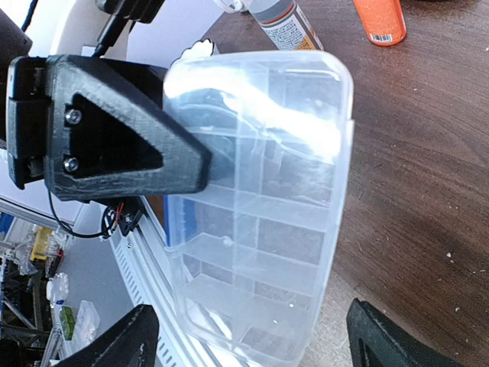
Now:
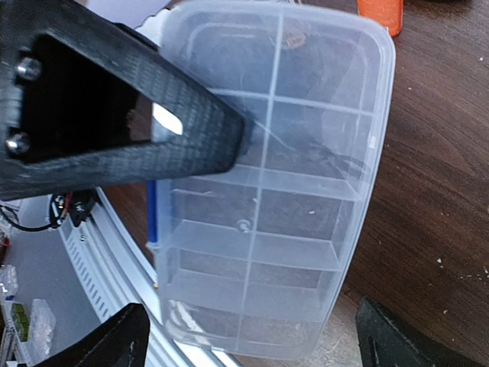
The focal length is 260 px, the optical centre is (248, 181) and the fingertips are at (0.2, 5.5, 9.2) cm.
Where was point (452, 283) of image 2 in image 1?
[464, 278]
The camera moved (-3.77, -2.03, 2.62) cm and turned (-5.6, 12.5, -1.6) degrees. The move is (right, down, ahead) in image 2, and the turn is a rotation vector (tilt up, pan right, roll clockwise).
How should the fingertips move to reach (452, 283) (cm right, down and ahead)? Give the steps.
Match in image 1: (464, 278)
Lens distortion: too large to triangulate
Depth ≈ 15.6 cm
Right of the camera ≈ 16.9 cm
Down from the camera ≈ 8.4 cm
From the fingertips = (right, down, depth) - fingertips = (16.9, 8.4, 15.6) - (0.2, 5.5, 9.2) = (16.7, 2.9, 6.4) cm
Between the fingers? no
